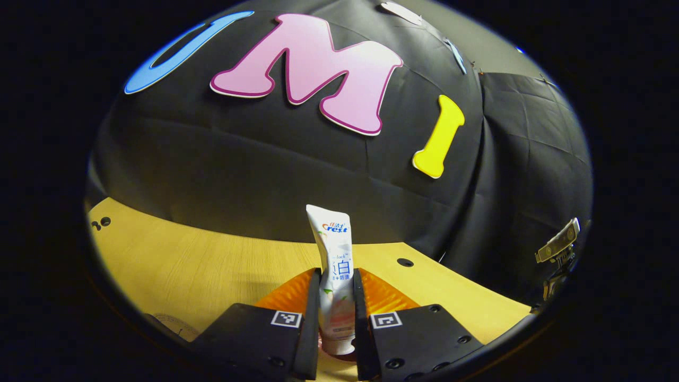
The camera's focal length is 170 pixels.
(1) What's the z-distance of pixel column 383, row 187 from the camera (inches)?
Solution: 16.1 inches
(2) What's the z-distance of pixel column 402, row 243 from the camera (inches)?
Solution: 21.1 inches
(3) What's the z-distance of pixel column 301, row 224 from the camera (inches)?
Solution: 14.5 inches
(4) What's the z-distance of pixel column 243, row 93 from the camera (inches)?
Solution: 8.0 inches
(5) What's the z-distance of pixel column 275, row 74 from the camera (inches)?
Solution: 8.5 inches
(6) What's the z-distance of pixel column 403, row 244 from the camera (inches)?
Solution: 21.1 inches
